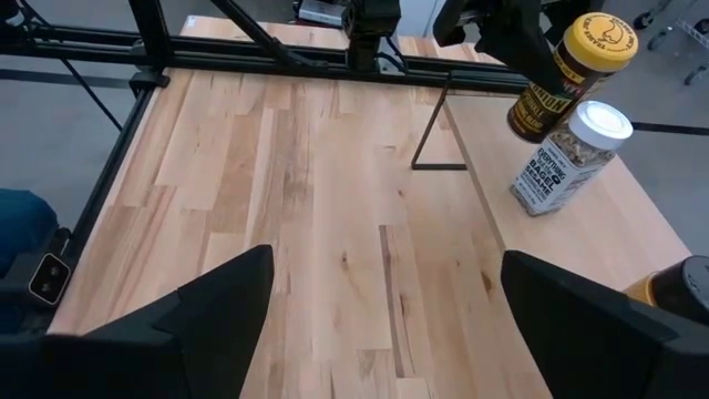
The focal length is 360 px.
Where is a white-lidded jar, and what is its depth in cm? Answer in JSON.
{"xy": [577, 150], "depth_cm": 28.8}
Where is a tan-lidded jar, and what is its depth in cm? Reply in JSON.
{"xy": [596, 49], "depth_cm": 25.5}
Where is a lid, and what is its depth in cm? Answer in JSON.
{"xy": [599, 123], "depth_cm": 27.9}
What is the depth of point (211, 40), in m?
0.679
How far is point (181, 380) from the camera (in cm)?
6.0
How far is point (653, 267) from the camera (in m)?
0.336
